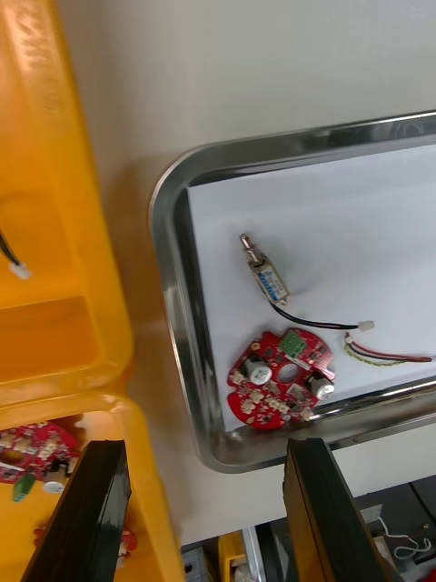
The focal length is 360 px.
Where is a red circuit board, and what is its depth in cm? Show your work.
Location: (274, 403)
Edge pixels: (244, 422), (315, 334)
Size in pixels = √((315 − 244)² + (422 − 334)²) = 113 px
Physical size ≈ 9.1 cm
Depth = focal length × physical size / size in pixels = 360 × 9.1 / 113 = 29.0 cm
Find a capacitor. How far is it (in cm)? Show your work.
Location: (318, 385)
Edge pixels: (310, 376), (330, 395)
Size in pixels = √((330 − 310)² + (395 − 376)²) = 28 px
Physical size ≈ 2.1 cm
Depth = focal length × physical size / size in pixels = 360 × 2.1 / 28 = 27.0 cm
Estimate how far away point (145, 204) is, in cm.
21.1
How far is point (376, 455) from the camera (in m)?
0.38
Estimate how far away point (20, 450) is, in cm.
25.2
